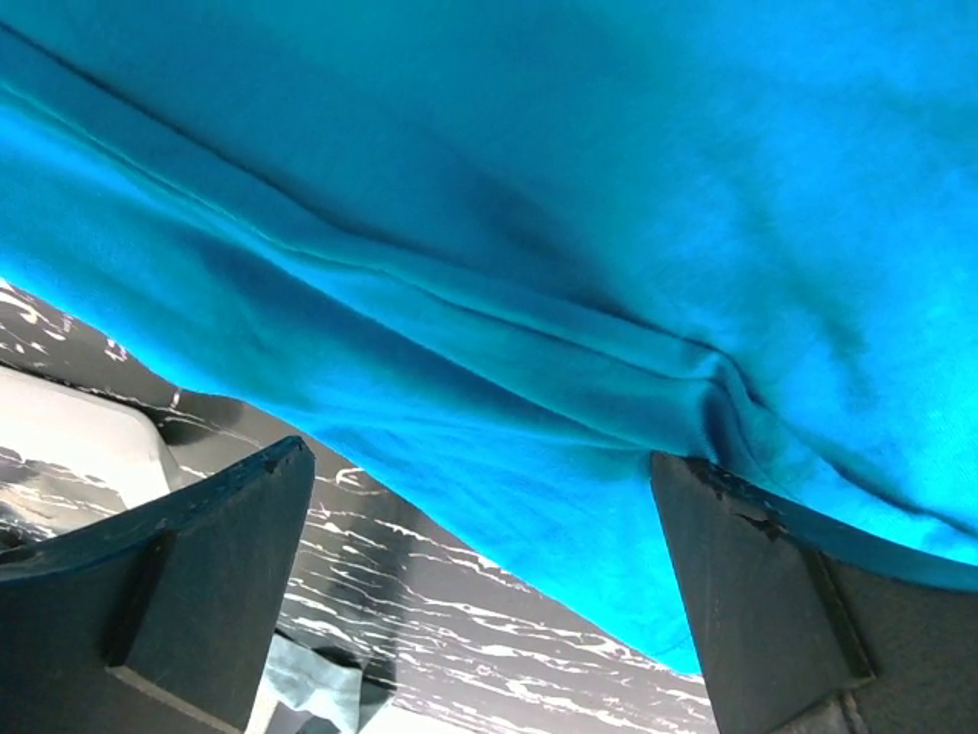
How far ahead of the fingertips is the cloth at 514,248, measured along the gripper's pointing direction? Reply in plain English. Close to 1.1 centimeters.
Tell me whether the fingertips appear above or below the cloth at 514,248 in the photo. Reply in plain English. The fingertips appear below the cloth at 514,248 in the photo.
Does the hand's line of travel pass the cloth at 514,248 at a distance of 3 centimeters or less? no
